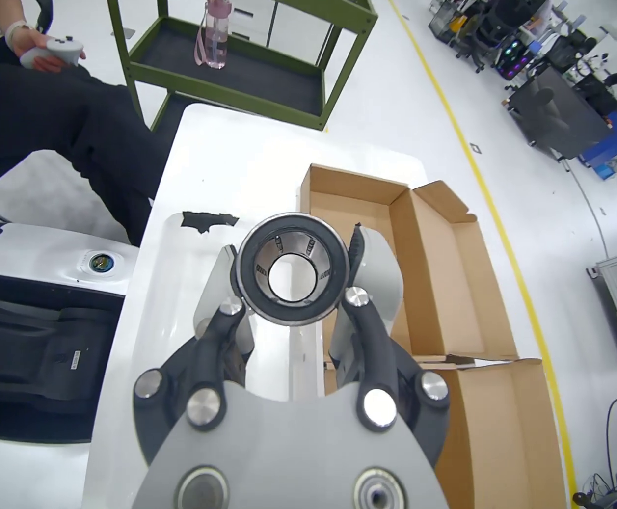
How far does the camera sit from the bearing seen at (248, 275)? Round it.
about 10 centimeters
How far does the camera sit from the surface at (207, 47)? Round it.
about 75 centimeters
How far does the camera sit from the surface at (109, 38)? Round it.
about 122 centimeters
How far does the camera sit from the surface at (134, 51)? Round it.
about 63 centimeters
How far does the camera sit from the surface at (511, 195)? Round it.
about 197 centimeters
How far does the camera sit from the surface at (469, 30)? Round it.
about 287 centimeters
